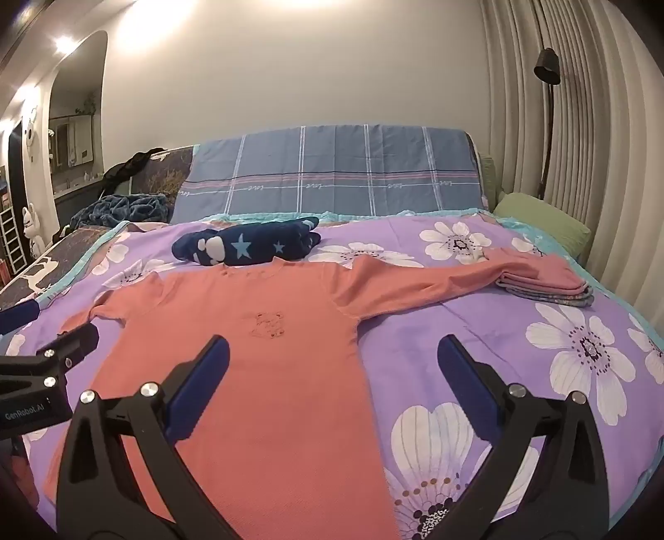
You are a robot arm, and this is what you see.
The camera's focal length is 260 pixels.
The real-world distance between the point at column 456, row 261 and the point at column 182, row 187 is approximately 116.8 cm.
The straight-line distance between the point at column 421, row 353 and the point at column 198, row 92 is 166.8 cm.
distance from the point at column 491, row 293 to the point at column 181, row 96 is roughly 176.9 cm
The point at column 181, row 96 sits 111.2 cm from the camera.
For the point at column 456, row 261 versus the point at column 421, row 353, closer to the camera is the point at column 421, row 353.
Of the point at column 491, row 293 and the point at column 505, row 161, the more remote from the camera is the point at column 505, row 161.
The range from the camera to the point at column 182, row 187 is 102.2 cm.
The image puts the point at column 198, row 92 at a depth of 111.3 cm.
